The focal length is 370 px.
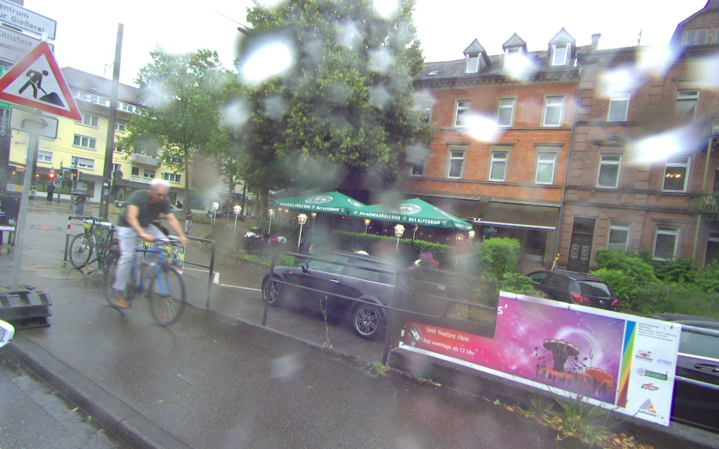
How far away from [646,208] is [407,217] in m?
15.3

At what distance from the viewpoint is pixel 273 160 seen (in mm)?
21566

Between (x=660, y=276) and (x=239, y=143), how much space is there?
79.8ft

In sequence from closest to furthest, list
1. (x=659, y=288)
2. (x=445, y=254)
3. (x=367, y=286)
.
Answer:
1. (x=367, y=286)
2. (x=659, y=288)
3. (x=445, y=254)

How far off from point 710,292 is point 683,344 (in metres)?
18.1

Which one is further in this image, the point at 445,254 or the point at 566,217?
the point at 566,217

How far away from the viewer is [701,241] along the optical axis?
1910cm

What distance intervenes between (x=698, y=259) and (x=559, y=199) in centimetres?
714

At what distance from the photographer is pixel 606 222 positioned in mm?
21006

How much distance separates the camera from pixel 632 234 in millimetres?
20471

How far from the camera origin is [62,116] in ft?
13.5

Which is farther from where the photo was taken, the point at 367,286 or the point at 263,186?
the point at 263,186

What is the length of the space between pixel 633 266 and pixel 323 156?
48.7 ft

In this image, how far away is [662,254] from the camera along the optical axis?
1895 cm

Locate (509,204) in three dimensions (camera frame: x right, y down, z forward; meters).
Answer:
(9.39, -1.84, 23.41)

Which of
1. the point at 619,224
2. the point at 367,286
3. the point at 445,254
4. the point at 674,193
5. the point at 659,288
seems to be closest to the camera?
the point at 367,286

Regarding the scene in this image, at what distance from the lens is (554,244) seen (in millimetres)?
22362

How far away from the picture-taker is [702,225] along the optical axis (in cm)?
1912

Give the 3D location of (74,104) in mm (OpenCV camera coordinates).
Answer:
(-3275, -1428, 4221)

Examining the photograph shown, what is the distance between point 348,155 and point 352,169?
2996mm

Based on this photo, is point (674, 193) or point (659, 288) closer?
point (659, 288)

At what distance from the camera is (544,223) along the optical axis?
20.2m

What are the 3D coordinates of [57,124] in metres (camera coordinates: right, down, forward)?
(-3.39, -1.18, 4.12)
